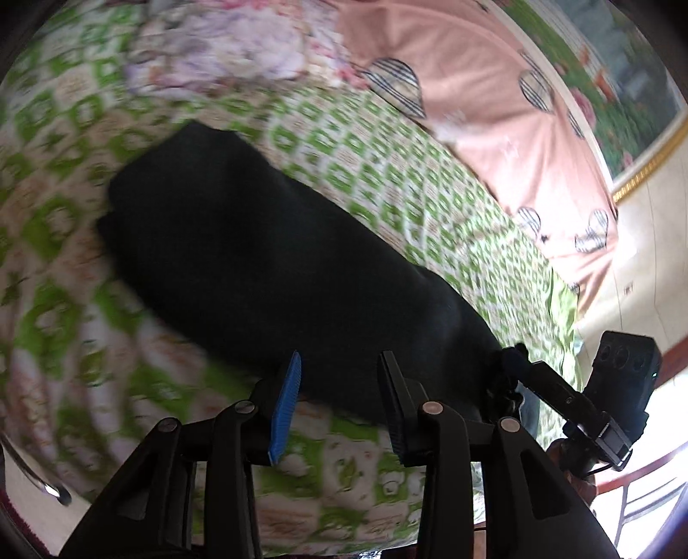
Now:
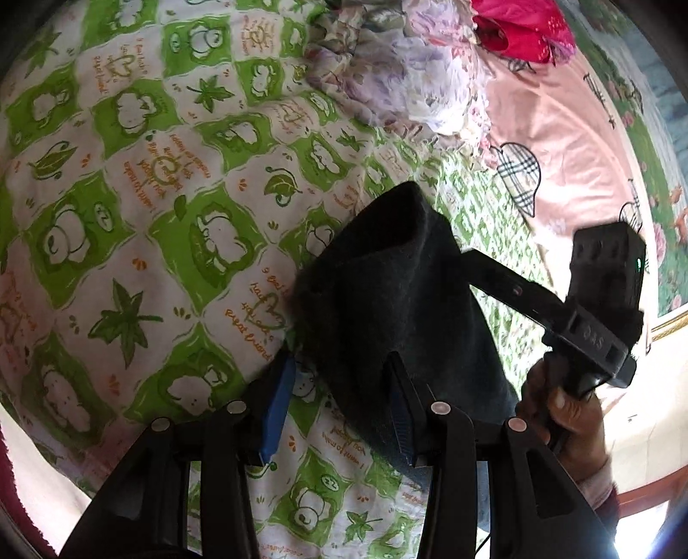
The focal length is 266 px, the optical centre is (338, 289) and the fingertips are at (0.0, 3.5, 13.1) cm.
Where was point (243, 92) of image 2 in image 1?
[73, 129]
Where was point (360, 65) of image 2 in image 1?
[171, 58]
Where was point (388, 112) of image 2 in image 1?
[207, 82]
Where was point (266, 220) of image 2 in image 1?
[85, 199]
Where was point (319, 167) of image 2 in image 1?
[130, 149]
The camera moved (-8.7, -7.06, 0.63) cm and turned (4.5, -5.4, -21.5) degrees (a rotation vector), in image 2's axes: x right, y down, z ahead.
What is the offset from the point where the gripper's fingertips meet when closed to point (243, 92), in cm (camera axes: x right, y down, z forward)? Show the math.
Match in image 1: (73, 129)
Lens distortion: too large to triangulate
Depth ≈ 12.1 cm
Right of the camera ≈ -5.8 cm
Down from the camera ≈ -11.9 cm
From the fingertips = (right, down, depth) − fingertips = (-5.8, -11.9, 12.1) − (0.0, 3.5, 13.1) = (-5.8, -15.4, -1.0) cm
Between the fingers? no
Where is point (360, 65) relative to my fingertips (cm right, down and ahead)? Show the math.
Match in image 1: (171, 58)
Lens distortion: too large to triangulate
Depth ≈ 18.7 cm
Right of the camera ≈ 2.2 cm
Down from the camera ≈ -21.5 cm
From the fingertips = (right, down, depth) − fingertips = (2.2, -21.5, 18.7) − (0.0, 3.5, 13.1) = (2.2, -25.0, 5.6) cm
Between the fingers? no
